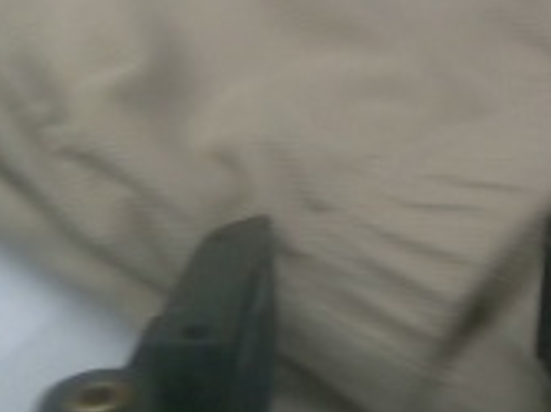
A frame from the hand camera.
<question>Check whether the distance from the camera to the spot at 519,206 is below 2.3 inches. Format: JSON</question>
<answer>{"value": false}</answer>
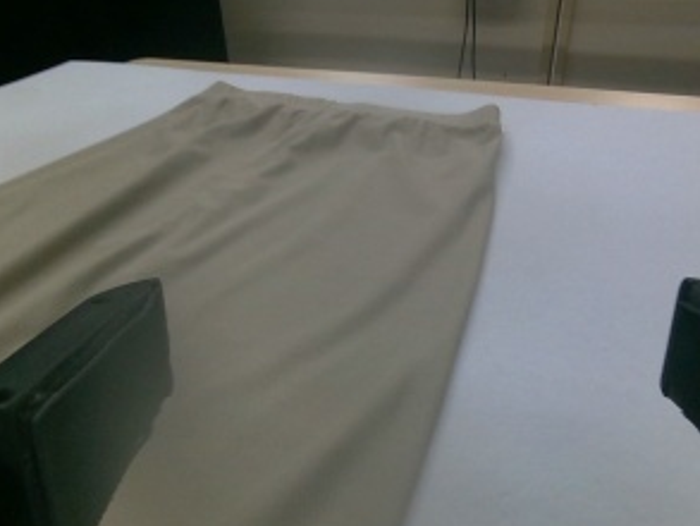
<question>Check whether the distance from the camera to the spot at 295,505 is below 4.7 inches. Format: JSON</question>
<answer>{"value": false}</answer>
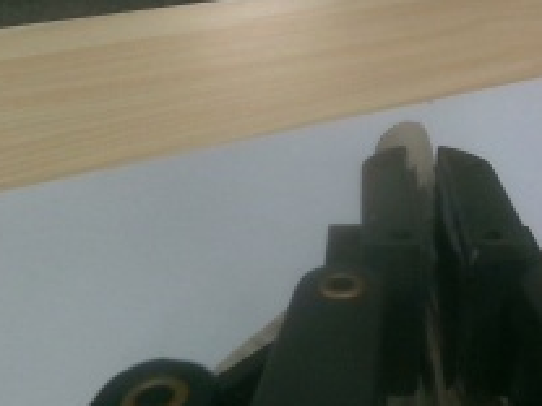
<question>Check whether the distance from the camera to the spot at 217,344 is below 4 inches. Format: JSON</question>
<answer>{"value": false}</answer>
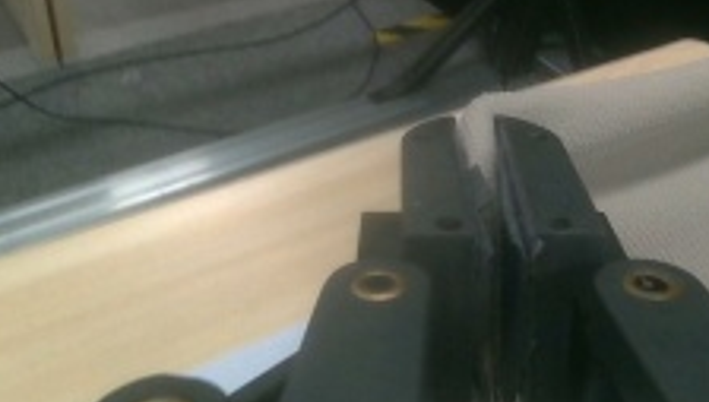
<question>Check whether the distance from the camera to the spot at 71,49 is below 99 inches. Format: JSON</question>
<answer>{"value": true}</answer>
